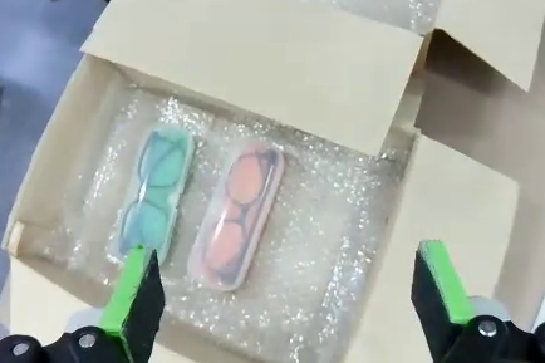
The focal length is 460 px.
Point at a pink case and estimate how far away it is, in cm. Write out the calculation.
Pixel: (234, 222)
Edges: (210, 286), (263, 143)
Size in the image = sqrt((263 - 210)**2 + (286 - 143)**2) = 153 px
True size ~ 16.9 cm
Depth = focal length * true size / size in the image = 460 * 16.9 / 153 = 50.8 cm
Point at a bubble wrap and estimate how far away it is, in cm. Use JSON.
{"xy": [289, 318], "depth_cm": 44.3}
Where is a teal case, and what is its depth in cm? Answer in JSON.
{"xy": [166, 153], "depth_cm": 52.2}
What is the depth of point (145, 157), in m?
0.531
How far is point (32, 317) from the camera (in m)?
0.425
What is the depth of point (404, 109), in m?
0.443
